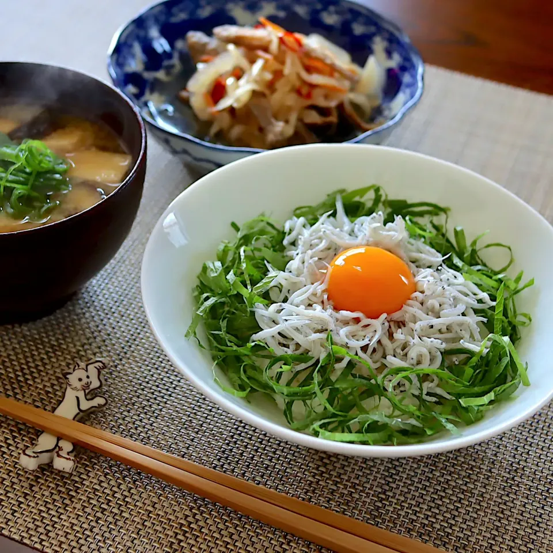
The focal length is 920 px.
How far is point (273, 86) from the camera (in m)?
0.507
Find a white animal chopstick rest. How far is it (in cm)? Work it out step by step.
Position in the image: (69, 411)
Edges: (33, 470), (98, 359)
Apparent span = √((98 - 33)² + (470 - 359)²) = 129 px
Actual span ≈ 5.3 cm
Distance from the camera = focal length · actual span / apparent span = 920 · 5.3 / 129 = 37.8 cm
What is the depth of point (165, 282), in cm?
37.9
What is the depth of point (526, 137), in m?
0.541
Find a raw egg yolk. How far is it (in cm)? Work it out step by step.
Position in the image: (369, 281)
Edges: (329, 277), (415, 287)
Apparent span = √((415 - 329)² + (287 - 277)²) = 87 px
Actual span ≈ 3.6 cm
Distance from the camera = focal length · actual span / apparent span = 920 · 3.6 / 87 = 38.1 cm
